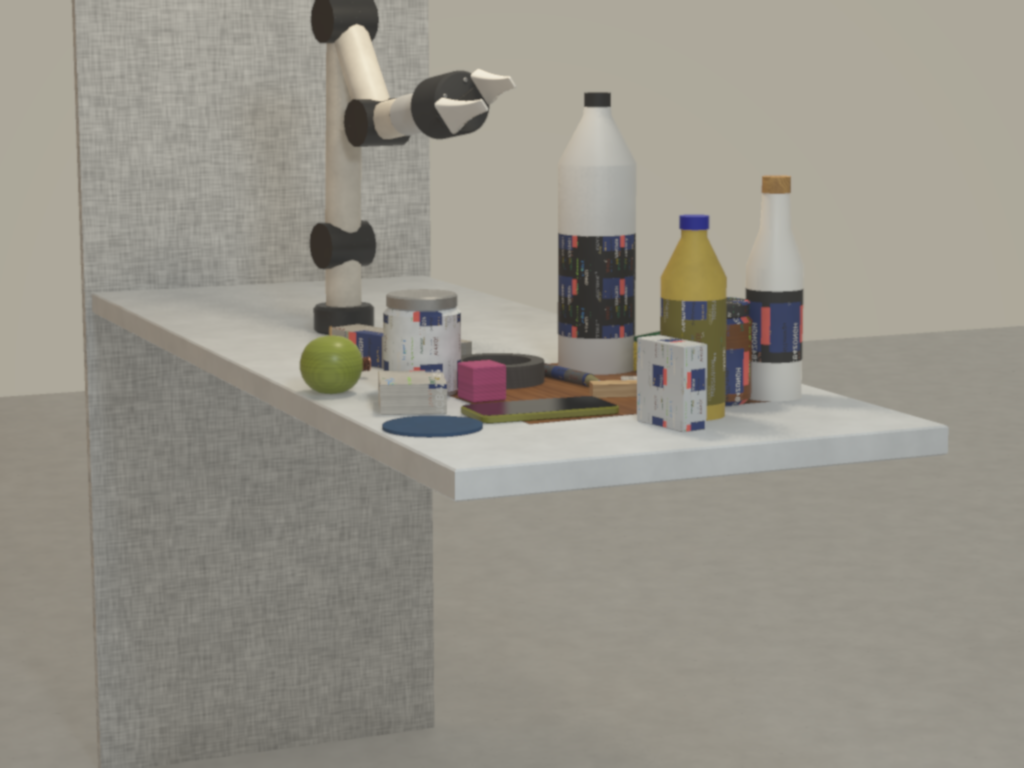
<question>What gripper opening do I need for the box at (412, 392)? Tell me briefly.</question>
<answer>The box at (412, 392): about 0.07 m.</answer>
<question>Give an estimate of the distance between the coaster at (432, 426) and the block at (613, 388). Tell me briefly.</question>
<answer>Approximately 0.26 m.</answer>
